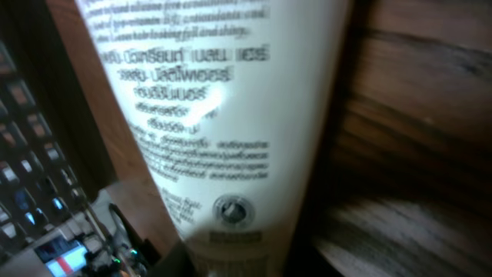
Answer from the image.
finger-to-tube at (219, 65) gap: 6.9 centimeters
